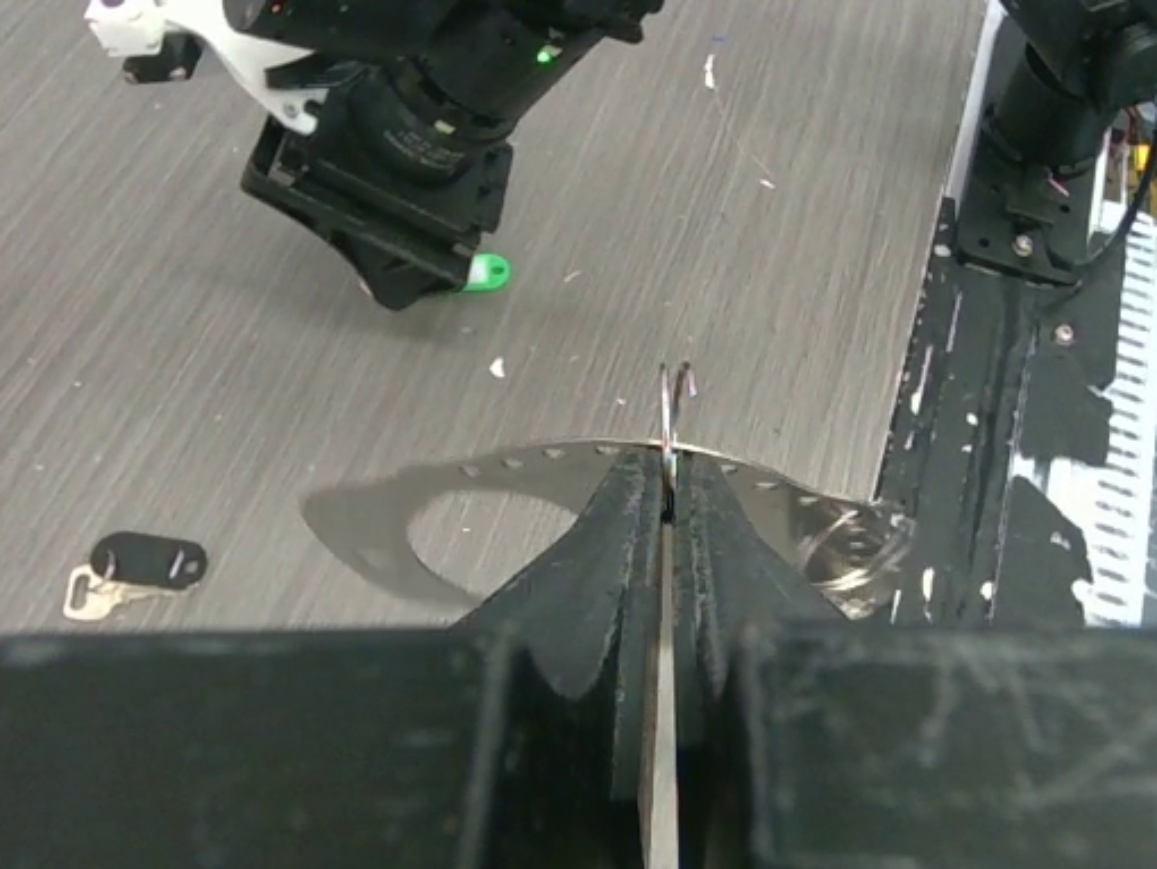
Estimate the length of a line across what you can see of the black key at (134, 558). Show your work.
Actual span ≈ 4.9 cm
Edges: (93, 552), (207, 570)
Apparent span = √((207 − 93)² + (570 − 552)²) = 115 px
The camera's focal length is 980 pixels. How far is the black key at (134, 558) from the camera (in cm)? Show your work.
Distance = focal length × actual span ÷ apparent span = 980 × 4.9 ÷ 115 = 41.8 cm
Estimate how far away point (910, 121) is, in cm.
58.4
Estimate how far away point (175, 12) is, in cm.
34.8
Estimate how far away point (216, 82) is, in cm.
55.9
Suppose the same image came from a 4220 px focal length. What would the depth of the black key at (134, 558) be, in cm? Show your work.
Distance = focal length × actual span ÷ apparent span = 4220 × 4.9 ÷ 115 = 179.8 cm
